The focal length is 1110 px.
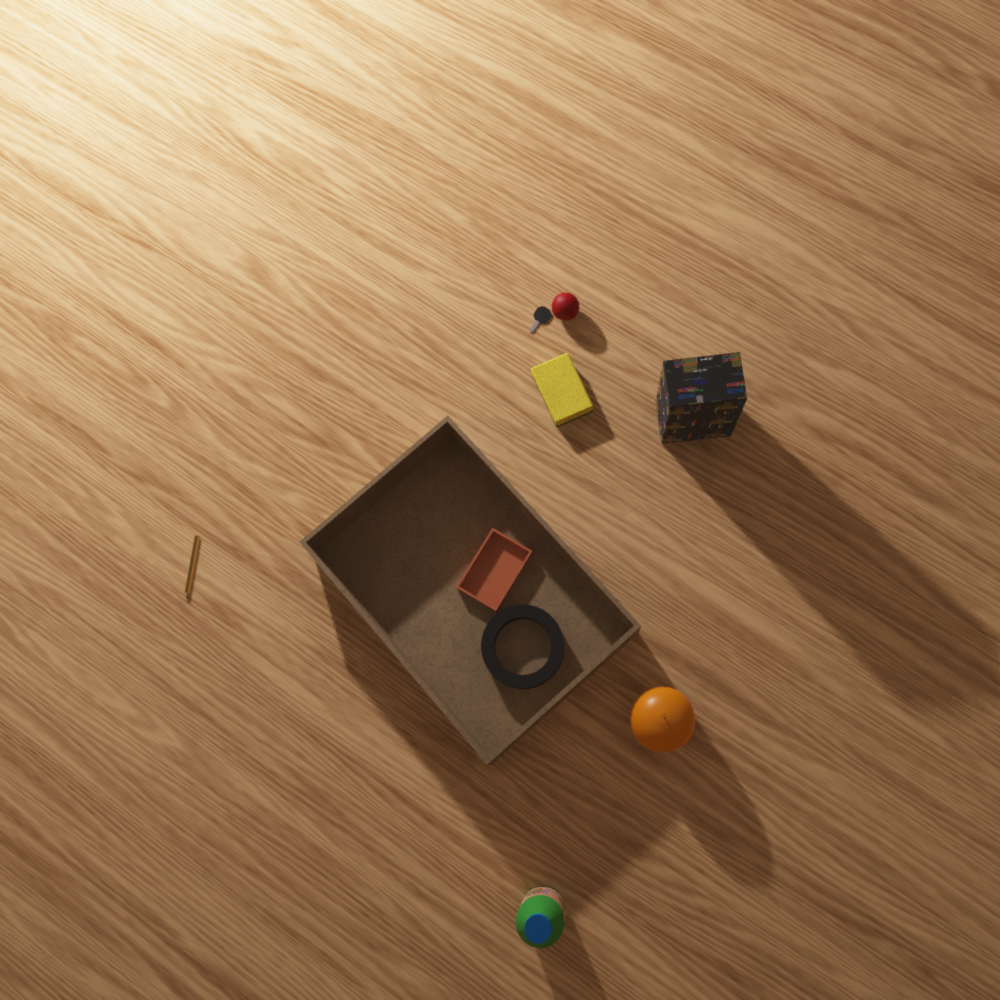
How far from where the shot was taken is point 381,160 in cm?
167.2

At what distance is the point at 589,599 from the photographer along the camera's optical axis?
148.8 cm

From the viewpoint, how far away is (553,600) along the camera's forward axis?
149.2 centimetres

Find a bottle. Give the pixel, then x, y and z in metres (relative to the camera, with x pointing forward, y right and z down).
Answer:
[541, 917], at (1.230, 0.046, 0.464)

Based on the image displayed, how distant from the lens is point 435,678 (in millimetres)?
1479

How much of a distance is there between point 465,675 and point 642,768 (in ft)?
0.855

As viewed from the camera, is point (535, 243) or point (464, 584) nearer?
point (464, 584)

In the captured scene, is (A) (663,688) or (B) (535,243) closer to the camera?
(A) (663,688)

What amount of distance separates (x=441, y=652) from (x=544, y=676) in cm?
14.5

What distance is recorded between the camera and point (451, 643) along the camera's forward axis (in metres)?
1.488

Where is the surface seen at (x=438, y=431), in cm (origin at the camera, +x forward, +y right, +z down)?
(149.3, -8.3, -9.2)

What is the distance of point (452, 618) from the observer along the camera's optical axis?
4.909ft

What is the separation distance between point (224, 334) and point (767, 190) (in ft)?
2.690

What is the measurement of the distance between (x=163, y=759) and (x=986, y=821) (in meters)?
1.066

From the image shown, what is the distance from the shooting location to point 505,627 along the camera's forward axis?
1.488 m

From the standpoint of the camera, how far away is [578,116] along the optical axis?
5.460ft

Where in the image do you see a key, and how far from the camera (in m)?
[540,317], 1.589 m

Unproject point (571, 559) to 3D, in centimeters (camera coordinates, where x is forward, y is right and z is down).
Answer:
(144.9, 9.4, 7.8)

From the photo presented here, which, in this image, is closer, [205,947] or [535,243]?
[205,947]
